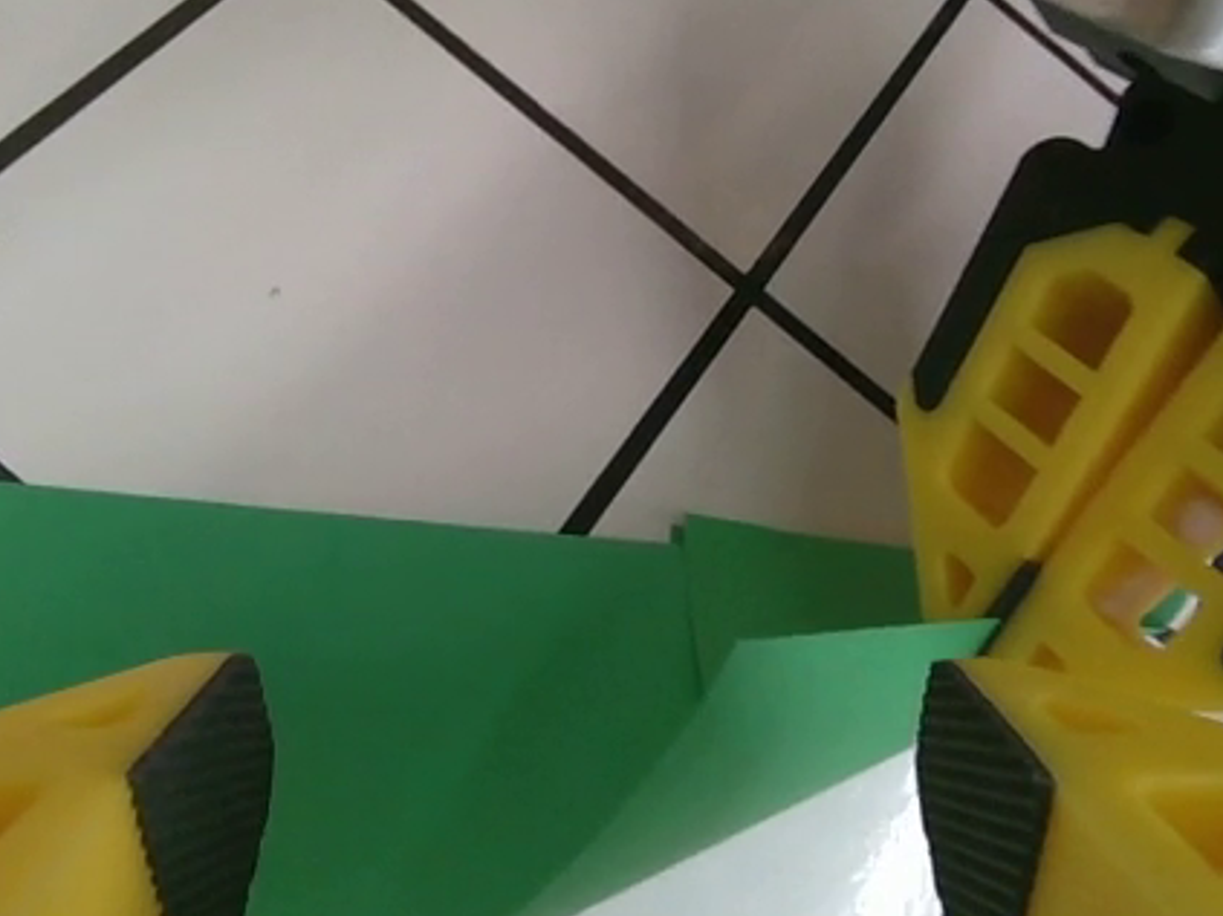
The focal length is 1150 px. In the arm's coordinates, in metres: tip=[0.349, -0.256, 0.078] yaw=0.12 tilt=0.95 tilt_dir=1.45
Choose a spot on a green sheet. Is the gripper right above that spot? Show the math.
Green sheet: at (521, 720)
Going straight down, the gripper lands at: (430, 760)
Offset right in the picture: about 0.013 m
Offset up in the picture: about 0.006 m
Picture right, in the arm's axes = (cos(yaw), sin(yaw)) = (cos(0.12), sin(0.12)) = (0.993, 0.120)
Picture up, in the arm's axes = (-sin(yaw), cos(yaw)) = (-0.120, 0.993)
Move = offset right * picture right + offset up * picture up = 0.013 * (0.993, 0.120) + 0.006 * (-0.120, 0.993) = (0.012, 0.008) m
New position = tip + move = (0.349, -0.256) + (0.012, 0.008) = (0.361, -0.248) m
Distance to move = sqrt(0.012^2 + 0.008^2) = 0.014 m
Lined up (within 0.02 m)? 0.014 < 0.02, so yes
